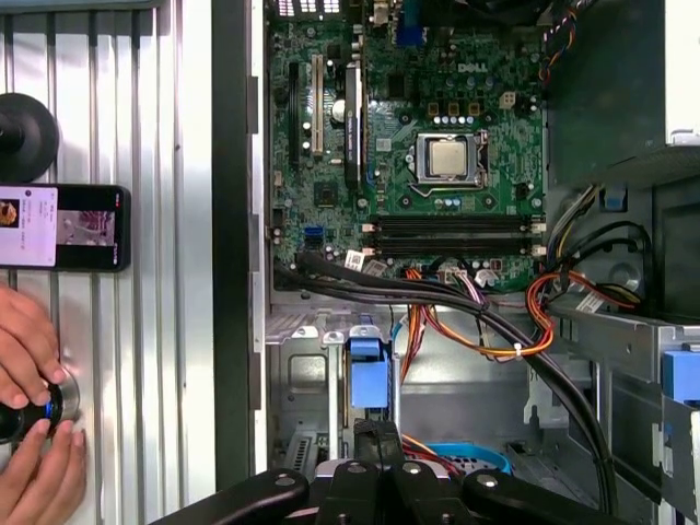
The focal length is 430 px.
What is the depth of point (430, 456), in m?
0.287
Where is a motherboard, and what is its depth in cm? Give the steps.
Location: (407, 136)
Opposite edges: (406, 27), (406, 266)
Size in the image = 266 - 27 = 239 px
True size ~ 20.7 cm
Depth = focal length * true size / size in the image = 430 * 20.7 / 239 = 37.2 cm
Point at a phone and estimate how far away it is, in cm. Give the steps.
Location: (57, 226)
Opposite edges: (64, 270), (66, 185)
Size in the image = sqrt((66 - 64)**2 + (270 - 185)**2) = 85 px
True size ~ 7.8 cm
Depth = focal length * true size / size in the image = 430 * 7.8 / 85 = 39.5 cm
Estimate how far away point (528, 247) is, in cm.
37.6
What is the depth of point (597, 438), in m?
0.273
